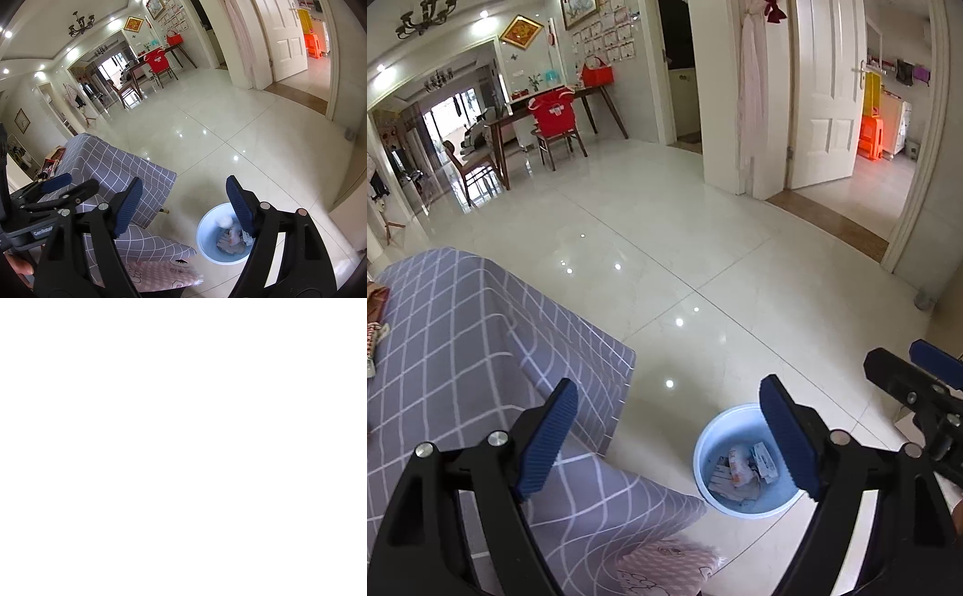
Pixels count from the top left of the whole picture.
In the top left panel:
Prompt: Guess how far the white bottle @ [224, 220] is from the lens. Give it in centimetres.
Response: 55.9 centimetres

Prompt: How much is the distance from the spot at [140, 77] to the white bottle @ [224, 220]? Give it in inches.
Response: 194.1 inches

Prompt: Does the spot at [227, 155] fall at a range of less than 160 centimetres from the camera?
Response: yes

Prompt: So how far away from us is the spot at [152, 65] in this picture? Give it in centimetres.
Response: 243.6 centimetres

